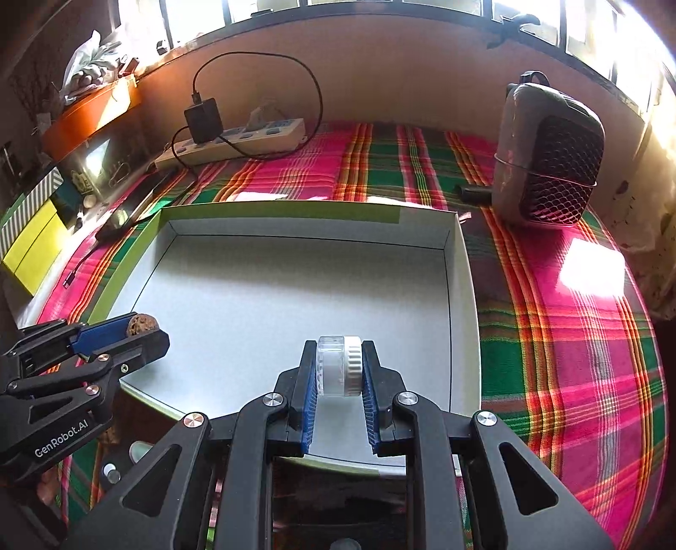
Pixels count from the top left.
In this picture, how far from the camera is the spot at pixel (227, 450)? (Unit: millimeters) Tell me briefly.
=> The spot at pixel (227, 450) appears at a camera distance of 62 mm.
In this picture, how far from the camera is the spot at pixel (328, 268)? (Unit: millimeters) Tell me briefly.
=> The spot at pixel (328, 268) appears at a camera distance of 174 mm.
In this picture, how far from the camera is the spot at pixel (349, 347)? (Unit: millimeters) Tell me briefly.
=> The spot at pixel (349, 347) appears at a camera distance of 104 mm.
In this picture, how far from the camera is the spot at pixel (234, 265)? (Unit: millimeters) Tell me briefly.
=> The spot at pixel (234, 265) appears at a camera distance of 183 mm.
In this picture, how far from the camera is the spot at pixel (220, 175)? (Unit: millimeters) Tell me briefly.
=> The spot at pixel (220, 175) appears at a camera distance of 286 mm.
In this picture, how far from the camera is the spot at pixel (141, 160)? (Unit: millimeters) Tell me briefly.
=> The spot at pixel (141, 160) appears at a camera distance of 407 mm.
